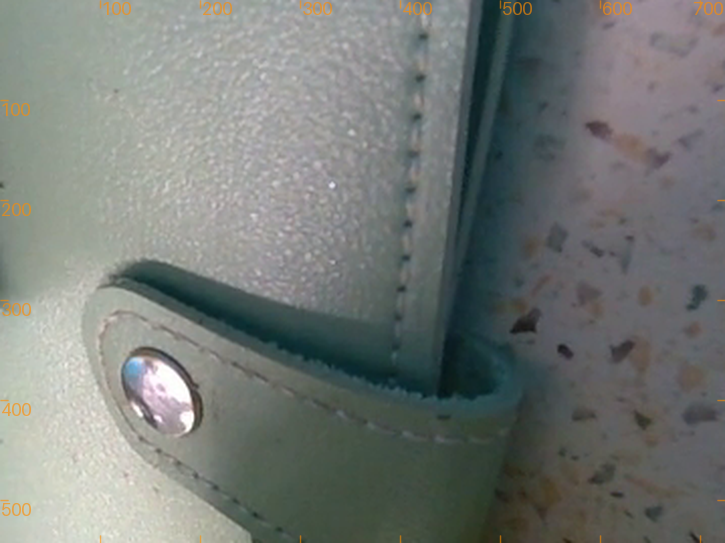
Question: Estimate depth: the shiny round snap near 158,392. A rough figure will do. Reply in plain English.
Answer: Close to 79 mm.

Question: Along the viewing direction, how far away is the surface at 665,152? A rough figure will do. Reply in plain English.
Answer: That's 65 mm.

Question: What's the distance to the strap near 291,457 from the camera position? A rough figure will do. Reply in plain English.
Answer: About 73 mm from the camera.

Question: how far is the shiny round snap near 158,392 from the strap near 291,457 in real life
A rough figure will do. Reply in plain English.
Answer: About 16 mm.

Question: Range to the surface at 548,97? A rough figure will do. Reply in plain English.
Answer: 69 mm or so.

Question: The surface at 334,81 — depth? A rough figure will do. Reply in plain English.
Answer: 62 mm or so.

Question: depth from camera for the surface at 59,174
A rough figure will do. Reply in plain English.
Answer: Its depth is about 79 mm.

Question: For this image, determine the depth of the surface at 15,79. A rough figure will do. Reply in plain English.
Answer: Roughly 78 mm.

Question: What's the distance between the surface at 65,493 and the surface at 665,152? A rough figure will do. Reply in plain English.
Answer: Somewhere around 84 mm.

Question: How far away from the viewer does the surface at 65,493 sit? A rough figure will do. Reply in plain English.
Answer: Around 102 mm.

